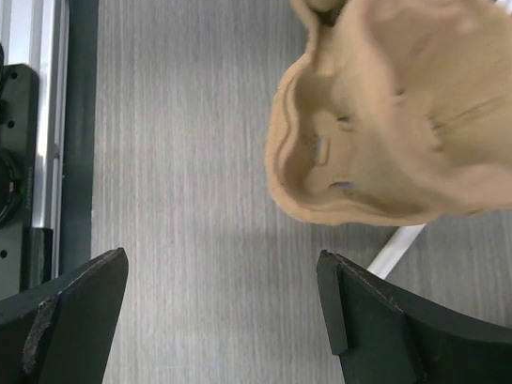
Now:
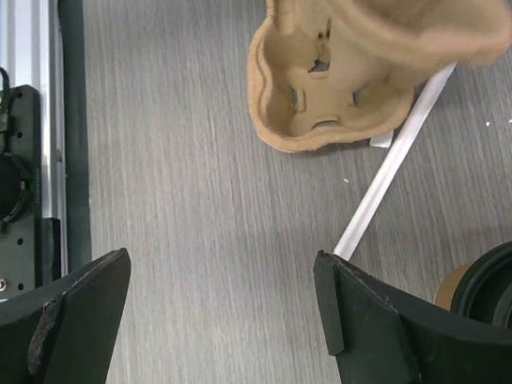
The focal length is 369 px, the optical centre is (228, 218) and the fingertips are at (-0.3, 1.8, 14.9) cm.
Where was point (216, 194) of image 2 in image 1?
[247, 224]
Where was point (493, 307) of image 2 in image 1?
out of view
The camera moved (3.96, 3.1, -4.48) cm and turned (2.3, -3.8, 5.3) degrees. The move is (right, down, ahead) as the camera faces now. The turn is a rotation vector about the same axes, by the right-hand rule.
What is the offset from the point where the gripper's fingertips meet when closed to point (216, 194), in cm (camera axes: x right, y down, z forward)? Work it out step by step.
In image 1: (247, 224)
Lens distortion: small
With the camera's turn undone = (247, 224) rotated by (-2.3, 3.8, -5.3) degrees = (273, 236)
Parallax in x = 273 − 216 = 57 px
Pixels from centre = 273 − 228 = 45 px
Depth = (focal length × move right − pixels from centre × move ahead) / parallax = (369 × 3.96 − 45 × (-4.48)) / 57 = (1461.24 − (-201.6)) / 57 = 1662.84 / 57 = 29.2 cm
Right of the camera = (x − centre x) × depth / focal length = (216 − 228) × 29.2 / 369 = -0.9 cm
Down from the camera = (y − centre y) × depth / focal length = (194 − 218) × 29.2 / 369 = -1.9 cm
Offset = (right, down, depth) − fingertips = (-0.9, -1.9, 29.2) − (-0.3, 1.8, 14.9) = (-0.6, -3.7, 14.3) cm
Between the fingers? no
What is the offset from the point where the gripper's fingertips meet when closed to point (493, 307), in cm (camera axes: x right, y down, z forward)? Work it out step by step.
In image 1: out of view, so can't triangulate
Depth by eye ≈ 15.2 cm
Right of the camera ≈ 11.1 cm
Down from the camera ≈ 3.7 cm
Offset = (right, down, depth) − fingertips = (11.1, 3.7, 15.2) − (-0.3, 1.8, 14.9) = (11.4, 1.9, 0.3) cm
Between the fingers? no
